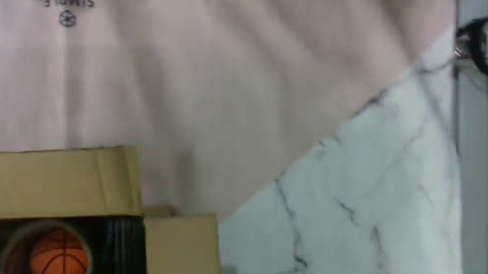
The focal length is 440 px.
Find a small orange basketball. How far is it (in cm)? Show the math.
Pixel: (58, 262)
Endpoints: (33, 252), (86, 269)
Apparent size = √((86 - 33)² + (269 - 252)²) = 56 px
Real size ≈ 5.3 cm
Distance = focal length × real size / apparent size = 440 × 5.3 / 56 = 41.6 cm
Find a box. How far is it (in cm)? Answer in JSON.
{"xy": [73, 184], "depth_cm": 30.5}
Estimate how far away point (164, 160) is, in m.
0.464
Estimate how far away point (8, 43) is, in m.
0.461
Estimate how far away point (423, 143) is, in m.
0.474
